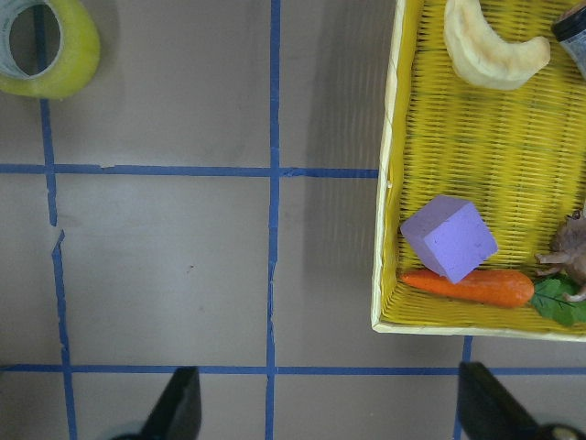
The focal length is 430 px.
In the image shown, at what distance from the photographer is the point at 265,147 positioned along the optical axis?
0.472 metres

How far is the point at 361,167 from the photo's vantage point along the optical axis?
1.570ft

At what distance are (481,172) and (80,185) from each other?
17.71 inches

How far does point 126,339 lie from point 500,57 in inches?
20.35

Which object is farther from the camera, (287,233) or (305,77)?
(287,233)

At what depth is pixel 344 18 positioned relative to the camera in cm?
44.5

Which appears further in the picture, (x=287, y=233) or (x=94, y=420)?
(x=94, y=420)

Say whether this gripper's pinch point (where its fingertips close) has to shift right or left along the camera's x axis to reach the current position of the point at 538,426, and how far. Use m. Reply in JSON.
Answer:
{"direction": "right", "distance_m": 0.052}

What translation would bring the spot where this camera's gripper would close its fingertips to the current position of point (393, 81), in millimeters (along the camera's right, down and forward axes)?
(79, -187, 230)

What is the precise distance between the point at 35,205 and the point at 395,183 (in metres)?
0.401

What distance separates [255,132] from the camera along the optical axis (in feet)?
1.536

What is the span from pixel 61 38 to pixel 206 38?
137 millimetres

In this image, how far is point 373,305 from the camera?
434 mm

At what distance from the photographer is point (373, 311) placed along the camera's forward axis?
0.435 metres

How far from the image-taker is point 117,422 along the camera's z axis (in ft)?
1.776

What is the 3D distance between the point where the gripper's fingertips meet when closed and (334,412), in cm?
42.7

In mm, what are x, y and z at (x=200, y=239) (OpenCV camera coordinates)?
(-109, 21, 493)

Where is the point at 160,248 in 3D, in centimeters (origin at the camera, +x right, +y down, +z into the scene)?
(-15.5, 3.2, 49.4)

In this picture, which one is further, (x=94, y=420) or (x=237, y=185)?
(x=94, y=420)

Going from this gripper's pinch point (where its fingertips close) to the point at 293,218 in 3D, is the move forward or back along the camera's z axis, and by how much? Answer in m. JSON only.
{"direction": "forward", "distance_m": 0.329}

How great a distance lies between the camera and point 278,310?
1.682 feet

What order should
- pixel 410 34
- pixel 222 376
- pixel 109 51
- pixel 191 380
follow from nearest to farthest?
1. pixel 191 380
2. pixel 410 34
3. pixel 109 51
4. pixel 222 376

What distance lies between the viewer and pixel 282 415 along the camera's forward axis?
0.544 meters

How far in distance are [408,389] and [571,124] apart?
0.365m

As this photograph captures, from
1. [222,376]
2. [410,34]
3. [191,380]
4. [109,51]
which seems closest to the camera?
[191,380]

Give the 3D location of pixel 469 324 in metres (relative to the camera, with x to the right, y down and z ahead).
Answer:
(0.182, 0.107, 0.443)

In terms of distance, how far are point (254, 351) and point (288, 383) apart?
0.062m
